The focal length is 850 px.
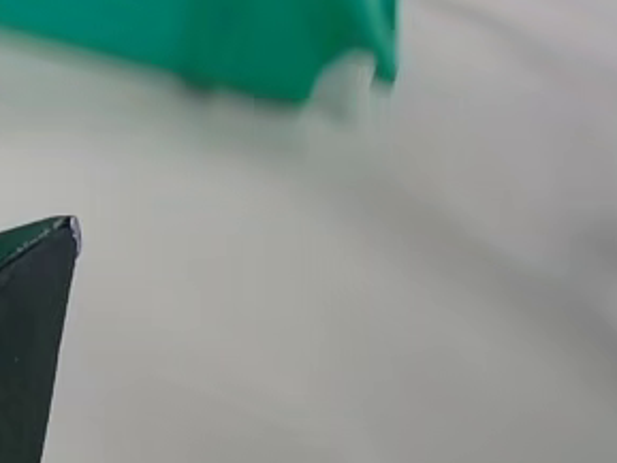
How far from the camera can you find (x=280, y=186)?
25.3 cm

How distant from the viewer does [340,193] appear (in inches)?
10.10

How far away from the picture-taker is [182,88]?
0.905 feet

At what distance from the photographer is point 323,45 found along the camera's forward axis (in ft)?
0.856

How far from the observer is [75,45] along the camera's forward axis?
0.272 m

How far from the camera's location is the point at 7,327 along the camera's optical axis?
7.8 centimetres

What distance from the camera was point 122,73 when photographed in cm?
27.4

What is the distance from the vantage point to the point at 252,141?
0.265 m

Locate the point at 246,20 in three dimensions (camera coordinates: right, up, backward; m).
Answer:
(-0.019, 0.065, -0.257)

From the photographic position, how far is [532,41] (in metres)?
0.358

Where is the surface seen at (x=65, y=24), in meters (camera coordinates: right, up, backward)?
(-0.078, 0.067, -0.266)

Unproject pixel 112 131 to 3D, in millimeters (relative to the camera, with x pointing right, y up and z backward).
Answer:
(-59, 31, -253)
